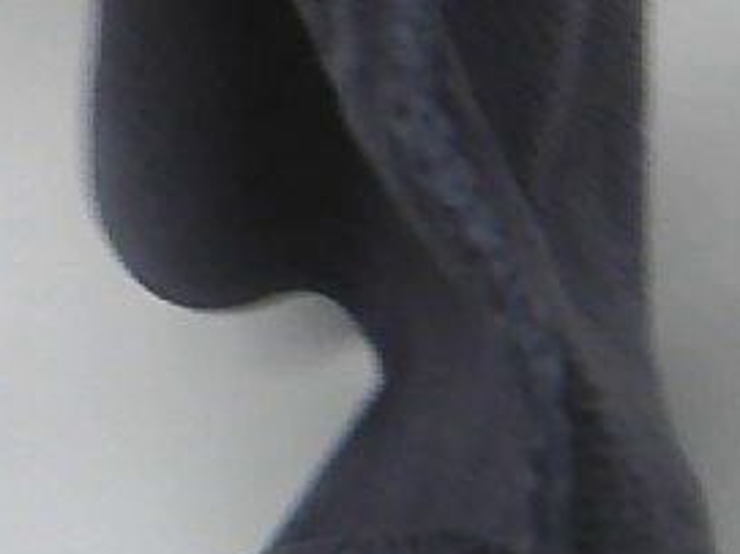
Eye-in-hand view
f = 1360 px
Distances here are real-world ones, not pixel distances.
Pixel x=700, y=410 and pixel x=159, y=508 sit about 0.166 metres from each other.
By my estimate, pixel x=36, y=334 is 0.421 metres from the camera.
The camera depth at pixel x=700, y=410 is 0.413 metres.
The camera depth at pixel x=159, y=508 is 0.400 metres.
